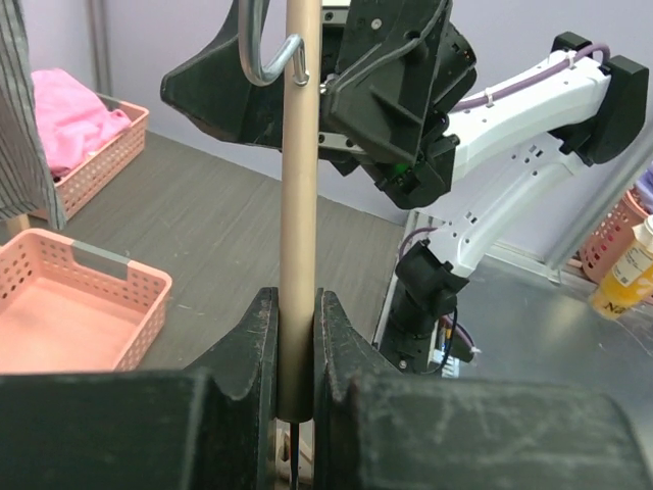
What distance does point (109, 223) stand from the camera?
0.698 m

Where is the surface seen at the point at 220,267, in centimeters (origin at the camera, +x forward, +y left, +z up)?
(69.0, 16.8, -3.6)

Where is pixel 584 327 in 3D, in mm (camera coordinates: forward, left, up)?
(793, -448, -144)

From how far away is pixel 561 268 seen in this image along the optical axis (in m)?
0.887

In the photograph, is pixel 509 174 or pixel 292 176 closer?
pixel 292 176

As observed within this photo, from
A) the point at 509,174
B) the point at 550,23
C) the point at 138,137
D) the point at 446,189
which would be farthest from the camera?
the point at 138,137

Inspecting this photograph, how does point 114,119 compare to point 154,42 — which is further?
point 154,42

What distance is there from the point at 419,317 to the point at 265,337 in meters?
0.560

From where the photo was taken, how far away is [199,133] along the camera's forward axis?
950mm

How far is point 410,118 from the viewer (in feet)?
0.789

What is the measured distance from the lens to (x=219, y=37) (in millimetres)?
260

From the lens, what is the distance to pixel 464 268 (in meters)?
0.569

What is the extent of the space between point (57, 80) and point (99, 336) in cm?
48.8

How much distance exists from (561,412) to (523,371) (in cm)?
73.2

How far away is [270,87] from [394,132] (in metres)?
0.092

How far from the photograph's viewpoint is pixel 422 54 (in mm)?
241

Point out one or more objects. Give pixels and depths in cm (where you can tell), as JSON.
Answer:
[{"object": "pink basket", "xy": [111, 281], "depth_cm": 56.1}, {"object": "bare wooden hanger", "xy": [299, 184]}, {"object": "drink cup", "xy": [652, 260], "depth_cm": 71.7}]

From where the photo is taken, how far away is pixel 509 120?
42.3cm
